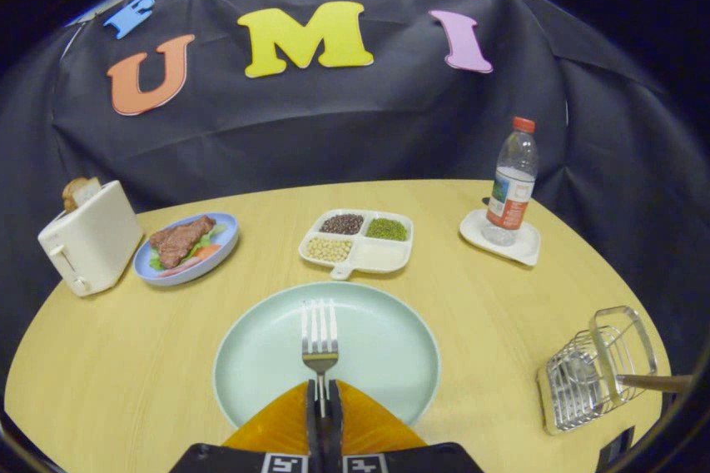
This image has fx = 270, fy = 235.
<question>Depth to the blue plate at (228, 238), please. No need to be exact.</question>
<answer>I'd say 16 inches.</answer>
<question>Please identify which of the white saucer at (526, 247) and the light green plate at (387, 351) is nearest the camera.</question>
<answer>Should be the light green plate.</answer>
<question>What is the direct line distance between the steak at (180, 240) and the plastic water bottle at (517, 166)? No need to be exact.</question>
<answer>roughly 21 inches</answer>
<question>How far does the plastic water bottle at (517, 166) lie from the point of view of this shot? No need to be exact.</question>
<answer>It's roughly 11 inches from the lens.</answer>
